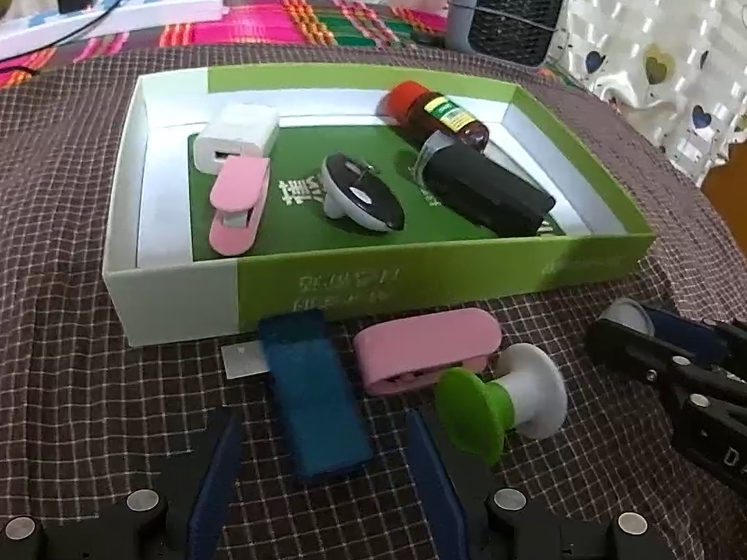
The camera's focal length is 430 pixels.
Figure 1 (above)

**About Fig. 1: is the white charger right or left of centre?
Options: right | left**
left

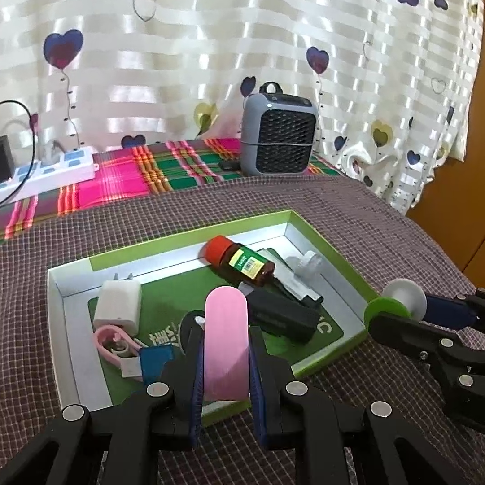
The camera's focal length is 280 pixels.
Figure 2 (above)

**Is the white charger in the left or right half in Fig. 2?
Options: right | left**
left

